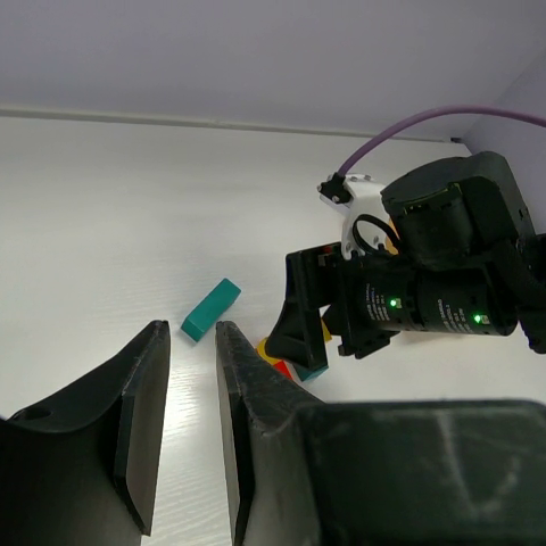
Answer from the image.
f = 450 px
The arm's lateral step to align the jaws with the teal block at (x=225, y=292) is 26 mm to the right.
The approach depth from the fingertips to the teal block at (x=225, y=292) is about 216 mm.
